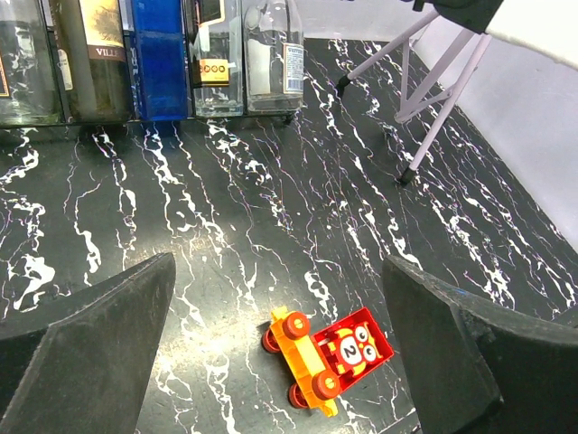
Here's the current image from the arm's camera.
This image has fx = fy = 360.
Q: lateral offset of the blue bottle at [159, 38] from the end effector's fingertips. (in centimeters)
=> 15.6 centimetres left
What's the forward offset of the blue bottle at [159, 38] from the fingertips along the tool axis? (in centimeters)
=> around 38.1 centimetres
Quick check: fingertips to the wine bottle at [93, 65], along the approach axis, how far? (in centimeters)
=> around 32.3 centimetres
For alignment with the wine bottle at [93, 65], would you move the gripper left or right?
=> left
